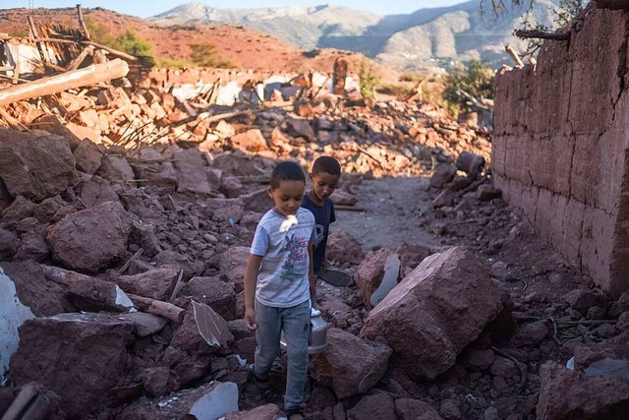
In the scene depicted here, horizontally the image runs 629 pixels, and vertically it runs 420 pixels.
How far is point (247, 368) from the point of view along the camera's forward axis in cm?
303

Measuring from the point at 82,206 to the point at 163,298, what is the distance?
185 centimetres

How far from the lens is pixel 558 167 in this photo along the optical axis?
5352 mm

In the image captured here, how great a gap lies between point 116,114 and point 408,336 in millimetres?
10327

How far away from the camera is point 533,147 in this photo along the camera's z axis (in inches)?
256

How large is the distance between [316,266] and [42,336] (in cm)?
173

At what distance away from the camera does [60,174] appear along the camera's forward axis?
495cm

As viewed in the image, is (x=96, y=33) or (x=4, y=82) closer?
(x=4, y=82)

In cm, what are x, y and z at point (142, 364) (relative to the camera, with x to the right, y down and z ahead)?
(-95, 85, 294)

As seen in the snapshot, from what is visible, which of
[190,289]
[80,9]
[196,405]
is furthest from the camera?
[80,9]

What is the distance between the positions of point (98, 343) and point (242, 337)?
90cm

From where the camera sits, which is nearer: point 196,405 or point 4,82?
point 196,405

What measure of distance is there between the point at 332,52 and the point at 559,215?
117 feet

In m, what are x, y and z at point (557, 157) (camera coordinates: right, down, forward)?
(2.47, -0.53, 5.41)

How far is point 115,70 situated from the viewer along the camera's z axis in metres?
9.75

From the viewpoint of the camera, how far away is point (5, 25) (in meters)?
7.54

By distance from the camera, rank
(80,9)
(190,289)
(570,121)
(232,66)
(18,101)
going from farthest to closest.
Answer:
(232,66)
(80,9)
(18,101)
(570,121)
(190,289)

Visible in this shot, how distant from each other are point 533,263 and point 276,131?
9.50 meters

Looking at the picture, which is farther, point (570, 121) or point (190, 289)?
point (570, 121)

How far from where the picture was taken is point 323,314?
4.00m

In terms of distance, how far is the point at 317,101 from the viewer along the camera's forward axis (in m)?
18.0

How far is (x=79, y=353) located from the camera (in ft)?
8.72

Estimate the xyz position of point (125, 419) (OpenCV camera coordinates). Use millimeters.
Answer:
(-908, 1005, 2561)
